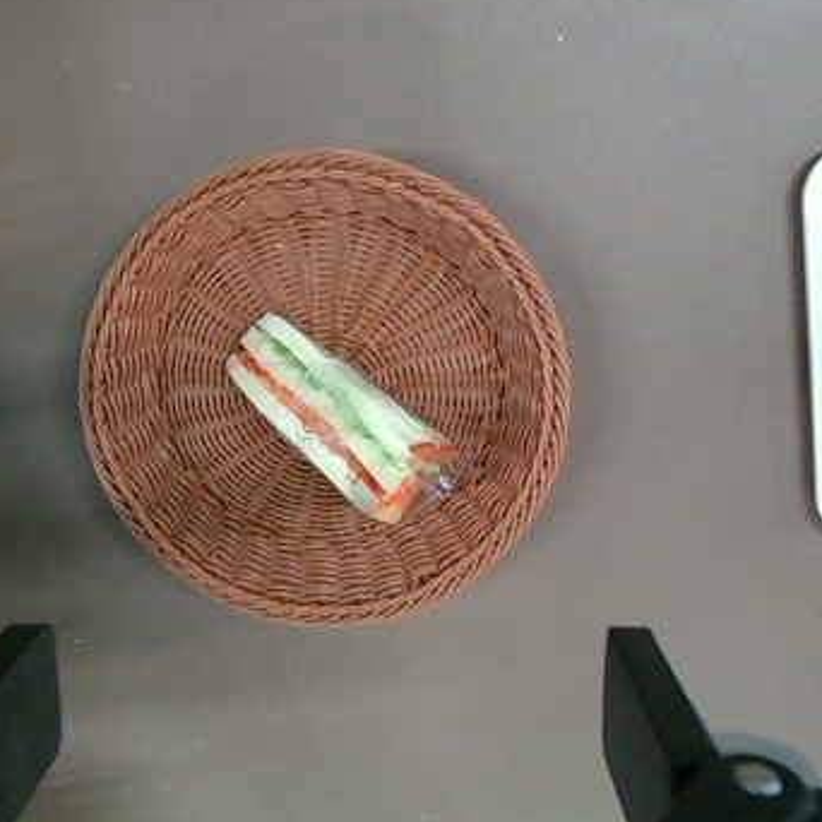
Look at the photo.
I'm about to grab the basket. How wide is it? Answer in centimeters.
29.0

